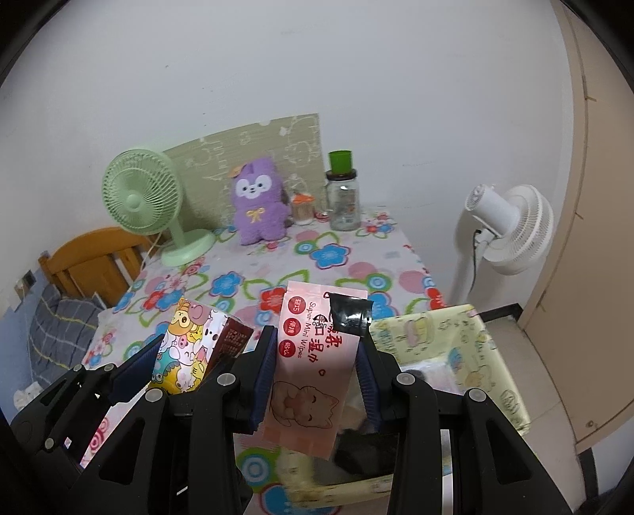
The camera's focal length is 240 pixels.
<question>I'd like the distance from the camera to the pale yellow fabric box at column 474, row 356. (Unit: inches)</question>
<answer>Roughly 7.8 inches.</answer>
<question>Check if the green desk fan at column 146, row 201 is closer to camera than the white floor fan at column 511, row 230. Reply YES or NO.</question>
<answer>YES.</answer>
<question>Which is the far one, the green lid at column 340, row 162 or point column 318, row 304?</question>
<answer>The green lid at column 340, row 162.</answer>
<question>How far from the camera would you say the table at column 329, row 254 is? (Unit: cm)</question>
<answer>Roughly 50.7 centimeters.</answer>
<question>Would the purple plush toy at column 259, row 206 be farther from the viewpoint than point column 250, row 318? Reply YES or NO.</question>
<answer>YES.</answer>
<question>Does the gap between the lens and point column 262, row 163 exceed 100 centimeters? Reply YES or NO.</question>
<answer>NO.</answer>
